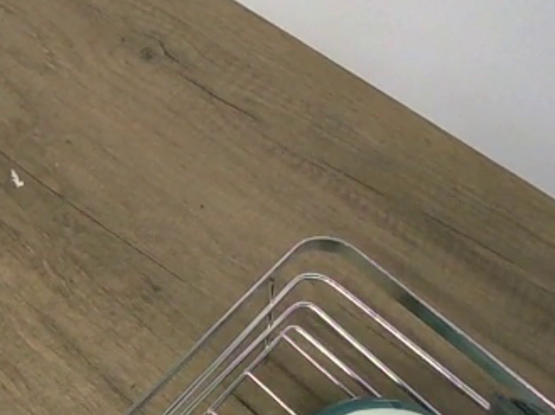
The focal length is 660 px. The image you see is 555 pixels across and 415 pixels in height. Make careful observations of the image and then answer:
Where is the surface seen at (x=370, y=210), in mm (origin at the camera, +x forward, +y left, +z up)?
(468, -63, -2)

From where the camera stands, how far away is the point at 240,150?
47.2cm

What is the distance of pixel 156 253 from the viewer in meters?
0.421

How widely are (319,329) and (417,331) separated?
0.063 m

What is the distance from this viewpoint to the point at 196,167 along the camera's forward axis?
1.501 feet

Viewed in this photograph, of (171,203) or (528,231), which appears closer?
(171,203)

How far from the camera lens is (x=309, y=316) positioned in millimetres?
422

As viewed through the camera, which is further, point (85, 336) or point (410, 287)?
point (410, 287)

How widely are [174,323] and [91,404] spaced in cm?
6.8

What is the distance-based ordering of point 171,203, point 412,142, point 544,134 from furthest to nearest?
point 412,142 → point 544,134 → point 171,203

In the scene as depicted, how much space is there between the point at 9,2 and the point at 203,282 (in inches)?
11.04

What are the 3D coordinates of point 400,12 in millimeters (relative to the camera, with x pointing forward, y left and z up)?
(463, -83, 134)

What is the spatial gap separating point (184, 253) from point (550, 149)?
0.260m

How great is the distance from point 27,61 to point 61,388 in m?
0.248

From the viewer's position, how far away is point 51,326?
0.385 metres

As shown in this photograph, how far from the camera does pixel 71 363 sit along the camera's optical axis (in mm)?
377

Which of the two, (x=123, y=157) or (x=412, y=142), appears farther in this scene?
(x=412, y=142)

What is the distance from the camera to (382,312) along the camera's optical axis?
0.432m

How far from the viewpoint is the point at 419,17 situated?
1.504 feet

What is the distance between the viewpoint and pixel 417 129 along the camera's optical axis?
1.674 ft

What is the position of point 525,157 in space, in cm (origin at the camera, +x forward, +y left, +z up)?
(49.2, -17.4, 3.6)

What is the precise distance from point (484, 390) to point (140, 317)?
215 millimetres

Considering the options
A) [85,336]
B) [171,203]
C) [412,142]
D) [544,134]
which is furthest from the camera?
[412,142]
